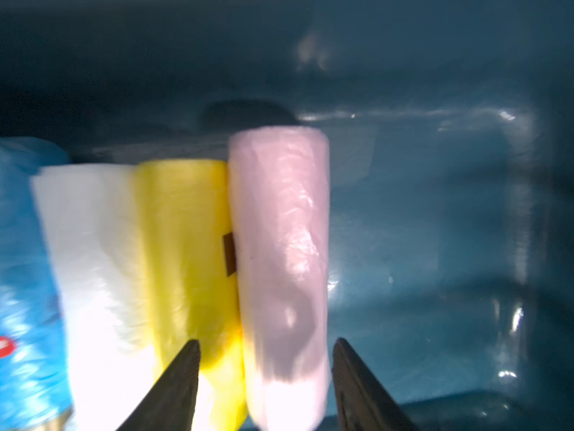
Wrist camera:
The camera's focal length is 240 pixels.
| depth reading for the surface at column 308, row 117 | 140 mm |
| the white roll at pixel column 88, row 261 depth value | 93 mm |
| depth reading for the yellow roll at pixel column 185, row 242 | 97 mm |
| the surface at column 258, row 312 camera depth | 101 mm |
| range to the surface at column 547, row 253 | 165 mm |
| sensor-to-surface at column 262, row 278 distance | 98 mm |
